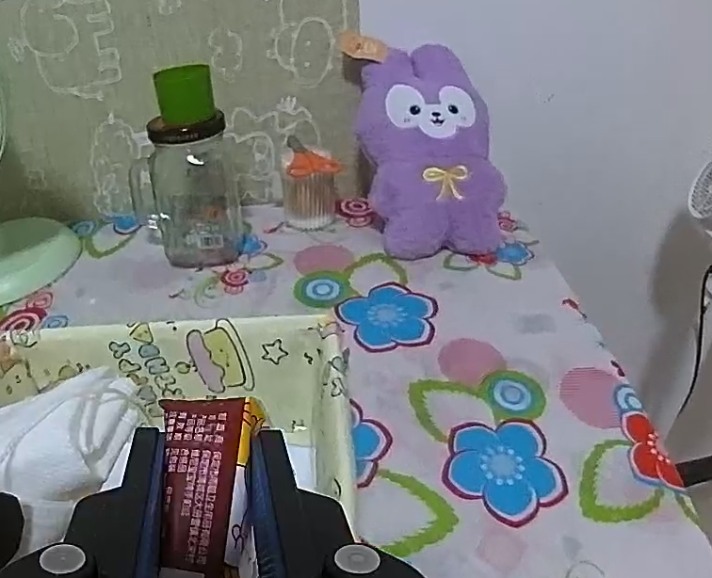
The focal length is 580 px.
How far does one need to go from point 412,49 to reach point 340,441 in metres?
0.484

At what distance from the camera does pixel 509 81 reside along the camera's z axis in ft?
2.038

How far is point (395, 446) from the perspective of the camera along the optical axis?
0.356 metres

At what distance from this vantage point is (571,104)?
2.111 feet

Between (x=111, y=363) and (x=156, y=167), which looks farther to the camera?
(x=156, y=167)

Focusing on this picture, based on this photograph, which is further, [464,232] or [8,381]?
[464,232]

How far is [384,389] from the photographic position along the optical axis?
1.312 feet

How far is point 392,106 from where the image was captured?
0.541 metres

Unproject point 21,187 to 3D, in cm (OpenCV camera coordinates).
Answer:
(-39.5, -12.7, 60.6)

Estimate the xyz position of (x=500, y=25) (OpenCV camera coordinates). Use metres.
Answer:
(0.175, -0.285, 0.587)

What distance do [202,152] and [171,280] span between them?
12.4 cm

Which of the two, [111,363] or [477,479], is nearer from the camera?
[111,363]

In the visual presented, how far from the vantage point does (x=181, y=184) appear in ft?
1.596

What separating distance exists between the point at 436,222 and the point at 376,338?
14.1 centimetres

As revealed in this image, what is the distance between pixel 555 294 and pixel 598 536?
0.248 m

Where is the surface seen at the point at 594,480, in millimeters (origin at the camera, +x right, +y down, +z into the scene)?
(156, 115, 330)

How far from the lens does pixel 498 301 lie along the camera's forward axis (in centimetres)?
49.0

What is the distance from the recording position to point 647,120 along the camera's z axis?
2.177 feet

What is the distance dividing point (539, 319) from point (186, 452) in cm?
41.0

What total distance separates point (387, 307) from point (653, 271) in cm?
52.2

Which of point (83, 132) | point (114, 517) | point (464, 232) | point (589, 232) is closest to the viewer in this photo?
point (114, 517)

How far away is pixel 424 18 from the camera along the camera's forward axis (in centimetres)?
57.4

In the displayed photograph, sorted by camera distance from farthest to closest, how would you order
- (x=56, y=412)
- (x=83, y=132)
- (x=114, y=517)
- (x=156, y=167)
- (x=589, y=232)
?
1. (x=589, y=232)
2. (x=83, y=132)
3. (x=156, y=167)
4. (x=56, y=412)
5. (x=114, y=517)
